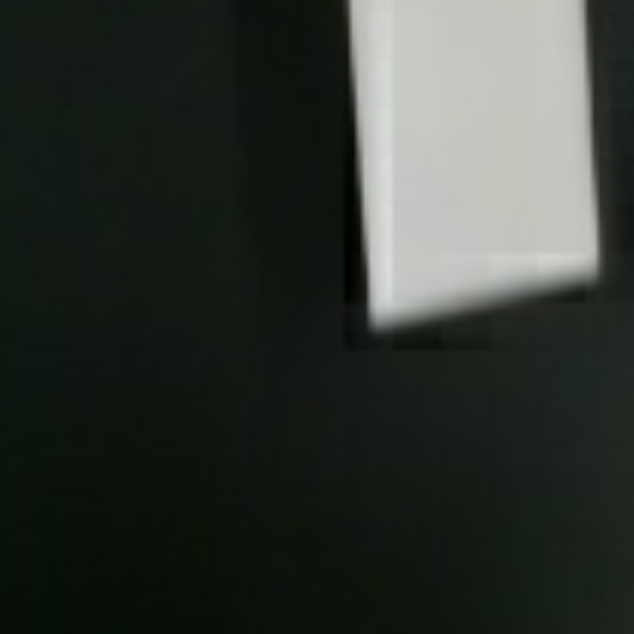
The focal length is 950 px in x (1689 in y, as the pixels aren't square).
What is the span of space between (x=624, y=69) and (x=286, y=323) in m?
0.059

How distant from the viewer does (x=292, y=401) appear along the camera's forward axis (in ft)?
0.512

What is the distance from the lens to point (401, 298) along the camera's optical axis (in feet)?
0.402

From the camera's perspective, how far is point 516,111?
121 millimetres

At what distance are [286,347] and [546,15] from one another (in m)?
0.055

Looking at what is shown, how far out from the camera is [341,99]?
154mm

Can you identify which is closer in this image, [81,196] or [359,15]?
[359,15]

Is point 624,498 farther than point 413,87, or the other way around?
point 624,498

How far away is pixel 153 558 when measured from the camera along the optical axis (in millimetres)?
158

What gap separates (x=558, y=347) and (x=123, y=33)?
75mm

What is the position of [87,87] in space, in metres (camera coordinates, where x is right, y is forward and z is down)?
(-0.036, 0.157, -0.020)

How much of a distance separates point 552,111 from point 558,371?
1.55 inches

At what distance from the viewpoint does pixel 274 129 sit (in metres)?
0.155

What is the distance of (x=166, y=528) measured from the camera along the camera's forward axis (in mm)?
157

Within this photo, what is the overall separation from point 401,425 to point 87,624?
5.4 centimetres

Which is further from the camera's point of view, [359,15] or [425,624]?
[425,624]

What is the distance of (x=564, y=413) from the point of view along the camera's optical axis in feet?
0.504

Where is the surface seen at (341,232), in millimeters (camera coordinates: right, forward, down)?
(4, 155, -8)

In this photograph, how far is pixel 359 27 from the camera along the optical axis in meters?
0.122

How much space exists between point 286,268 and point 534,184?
0.157 feet

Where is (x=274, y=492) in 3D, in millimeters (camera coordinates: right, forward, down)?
(-7, 156, 16)
